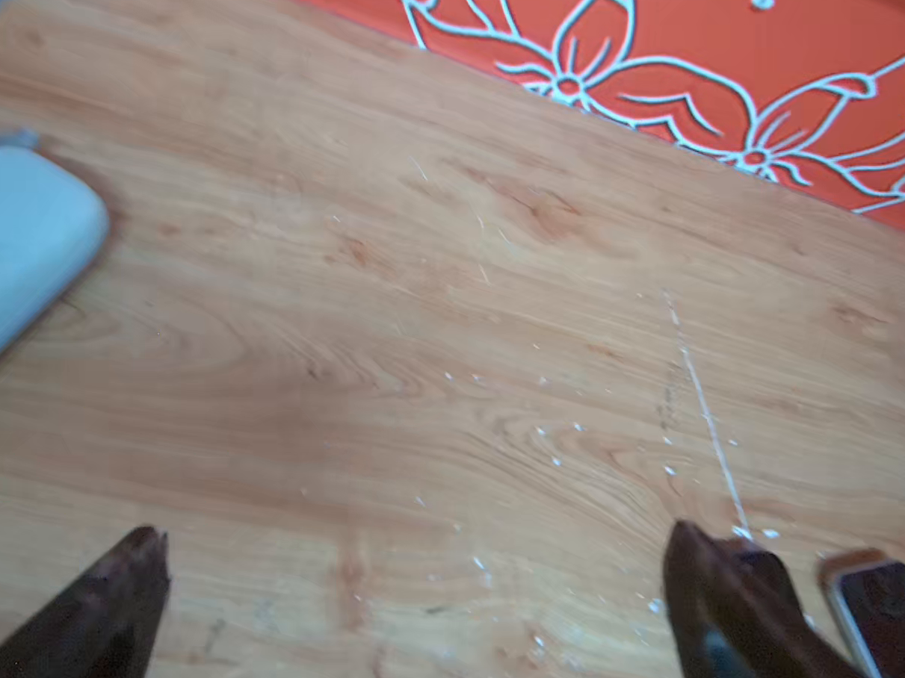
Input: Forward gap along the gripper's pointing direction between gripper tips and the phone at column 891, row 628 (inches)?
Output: Around 4.4 inches to go.
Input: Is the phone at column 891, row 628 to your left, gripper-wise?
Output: no
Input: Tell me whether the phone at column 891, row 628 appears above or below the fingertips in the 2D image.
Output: The phone at column 891, row 628 appears below the fingertips in the 2D image.
